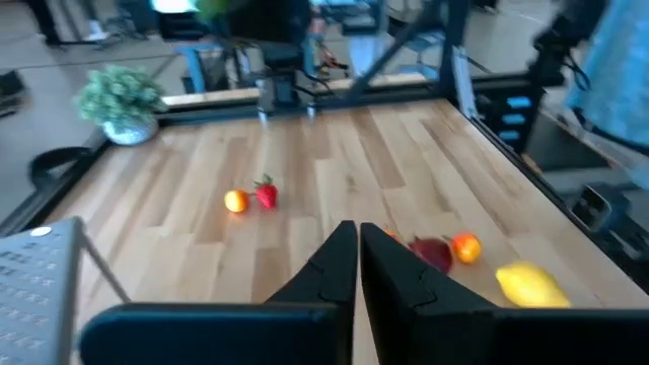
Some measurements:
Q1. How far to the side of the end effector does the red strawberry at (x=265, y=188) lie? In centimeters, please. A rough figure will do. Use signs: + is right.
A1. -10

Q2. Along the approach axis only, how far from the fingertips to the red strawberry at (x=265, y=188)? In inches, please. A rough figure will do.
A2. 14

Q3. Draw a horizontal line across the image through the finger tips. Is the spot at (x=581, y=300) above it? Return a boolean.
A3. False

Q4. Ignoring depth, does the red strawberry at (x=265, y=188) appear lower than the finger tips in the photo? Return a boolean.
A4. False

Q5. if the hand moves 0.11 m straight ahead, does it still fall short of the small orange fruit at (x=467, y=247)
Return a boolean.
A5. True

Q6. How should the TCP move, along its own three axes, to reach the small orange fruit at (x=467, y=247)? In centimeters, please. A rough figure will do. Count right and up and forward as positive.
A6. (15, -13, 22)

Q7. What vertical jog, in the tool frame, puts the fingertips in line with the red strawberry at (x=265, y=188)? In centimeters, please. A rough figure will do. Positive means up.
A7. -11

